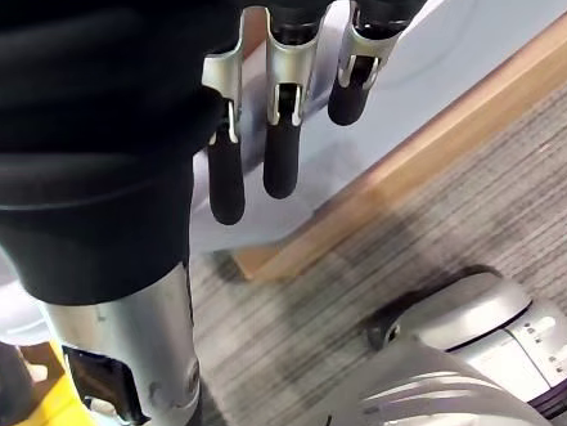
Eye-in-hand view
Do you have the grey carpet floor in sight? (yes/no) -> Yes.
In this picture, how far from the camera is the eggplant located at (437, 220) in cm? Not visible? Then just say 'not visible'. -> not visible
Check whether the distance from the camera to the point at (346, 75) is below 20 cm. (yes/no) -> Yes.
